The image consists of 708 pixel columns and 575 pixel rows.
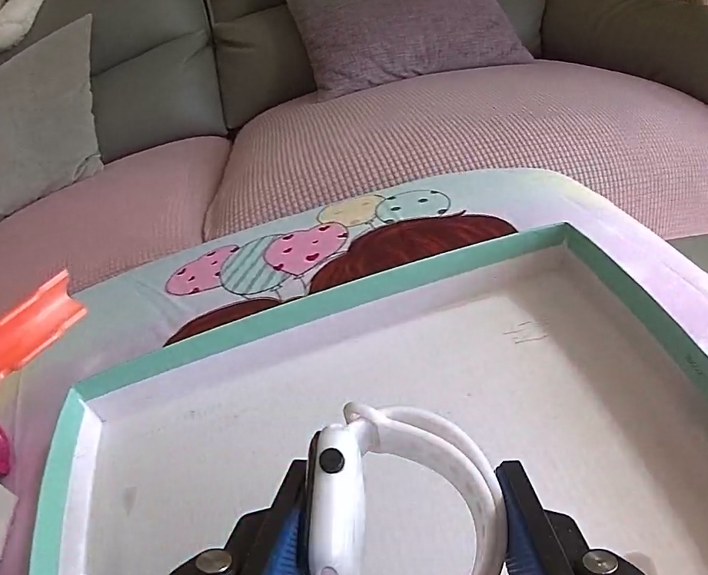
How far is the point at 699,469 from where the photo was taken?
0.453 feet

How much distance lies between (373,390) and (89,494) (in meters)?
0.16

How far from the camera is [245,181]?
539 millimetres

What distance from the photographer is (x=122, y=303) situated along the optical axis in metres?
0.35

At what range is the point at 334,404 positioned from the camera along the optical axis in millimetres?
215

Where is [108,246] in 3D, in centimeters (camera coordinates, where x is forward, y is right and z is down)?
(49.5, -28.5, -5.5)

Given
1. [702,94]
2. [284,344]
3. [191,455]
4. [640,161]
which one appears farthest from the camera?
[702,94]

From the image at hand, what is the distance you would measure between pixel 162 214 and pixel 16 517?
403mm

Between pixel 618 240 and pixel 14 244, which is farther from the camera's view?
pixel 14 244

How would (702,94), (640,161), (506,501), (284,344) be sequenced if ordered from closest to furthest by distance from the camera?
(506,501), (284,344), (640,161), (702,94)

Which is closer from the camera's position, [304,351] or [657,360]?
[657,360]

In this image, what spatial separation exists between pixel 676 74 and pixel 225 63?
2.805ft

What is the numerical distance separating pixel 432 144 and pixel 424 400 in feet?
1.19

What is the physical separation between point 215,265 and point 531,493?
0.31 meters

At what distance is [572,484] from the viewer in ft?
0.50

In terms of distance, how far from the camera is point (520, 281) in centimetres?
24.6

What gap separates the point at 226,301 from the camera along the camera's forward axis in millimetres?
314

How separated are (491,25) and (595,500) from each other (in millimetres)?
870

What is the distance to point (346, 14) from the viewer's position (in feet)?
2.44

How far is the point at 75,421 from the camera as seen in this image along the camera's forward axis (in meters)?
0.22

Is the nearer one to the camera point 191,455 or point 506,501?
point 506,501

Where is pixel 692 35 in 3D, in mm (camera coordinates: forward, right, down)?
(584, 564, -470)

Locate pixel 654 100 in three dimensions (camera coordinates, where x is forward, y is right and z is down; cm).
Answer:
(54.8, 42.2, -29.0)
